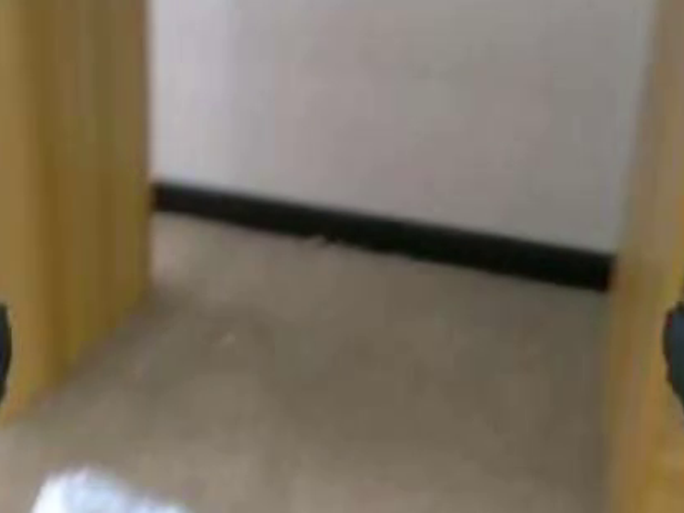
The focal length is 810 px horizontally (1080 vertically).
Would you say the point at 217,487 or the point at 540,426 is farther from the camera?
the point at 540,426

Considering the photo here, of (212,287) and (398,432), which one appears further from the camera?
(212,287)

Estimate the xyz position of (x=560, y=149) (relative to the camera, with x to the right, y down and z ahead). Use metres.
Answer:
(0.329, -0.119, 1.258)

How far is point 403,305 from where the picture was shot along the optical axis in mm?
1178

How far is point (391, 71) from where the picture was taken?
1.298 m

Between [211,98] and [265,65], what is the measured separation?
0.109 meters

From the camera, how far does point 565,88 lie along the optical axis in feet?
4.074

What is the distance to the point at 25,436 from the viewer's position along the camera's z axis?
825mm

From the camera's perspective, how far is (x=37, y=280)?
0.873 metres

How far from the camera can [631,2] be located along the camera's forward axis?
1202 millimetres

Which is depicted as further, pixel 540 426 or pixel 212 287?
pixel 212 287

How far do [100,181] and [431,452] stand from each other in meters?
0.482

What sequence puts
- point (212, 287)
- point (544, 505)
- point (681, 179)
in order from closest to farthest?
point (681, 179) < point (544, 505) < point (212, 287)

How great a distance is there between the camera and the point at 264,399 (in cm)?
93.3

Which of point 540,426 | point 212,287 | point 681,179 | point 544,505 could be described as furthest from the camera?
point 212,287

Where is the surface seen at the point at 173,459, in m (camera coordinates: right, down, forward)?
(-0.178, 0.160, 0.816)

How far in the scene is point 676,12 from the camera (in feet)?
2.696

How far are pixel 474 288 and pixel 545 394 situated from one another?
27.8cm

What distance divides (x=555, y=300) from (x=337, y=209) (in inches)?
14.53

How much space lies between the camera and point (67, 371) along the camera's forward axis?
946 millimetres

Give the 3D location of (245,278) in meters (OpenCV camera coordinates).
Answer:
(-0.149, 0.027, 1.213)

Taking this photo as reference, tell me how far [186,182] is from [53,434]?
631 millimetres

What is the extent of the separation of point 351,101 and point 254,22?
192 millimetres
